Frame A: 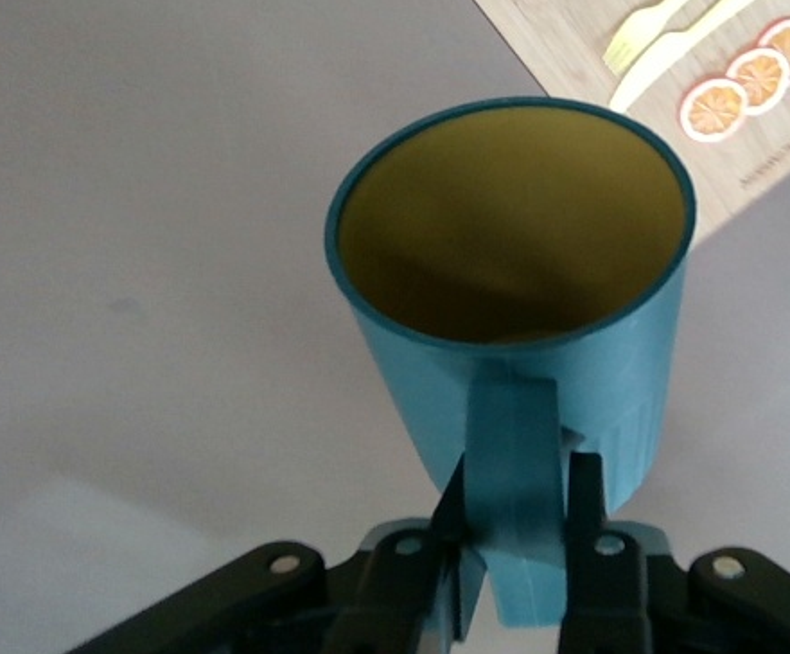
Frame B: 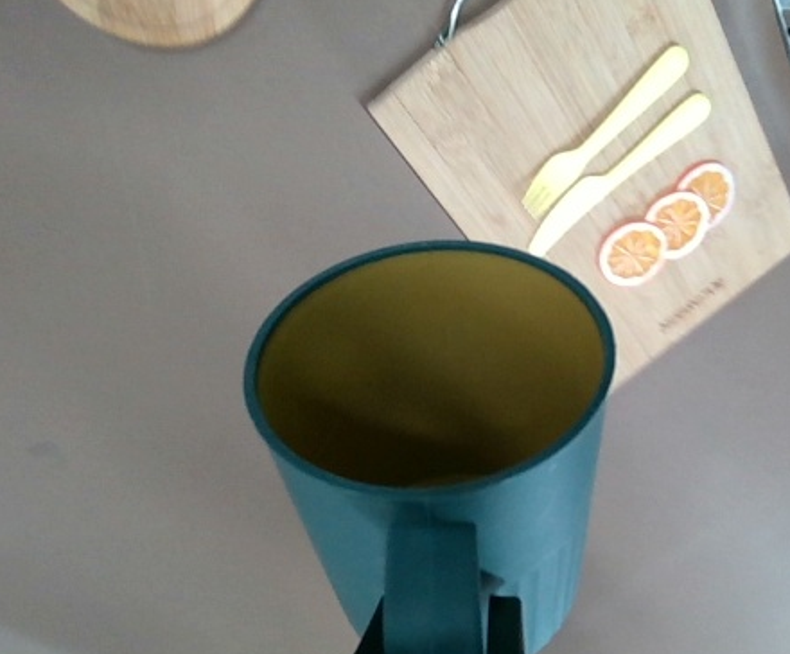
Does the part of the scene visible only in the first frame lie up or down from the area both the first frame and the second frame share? Down
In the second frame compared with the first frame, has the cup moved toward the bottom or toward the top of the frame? Toward the bottom
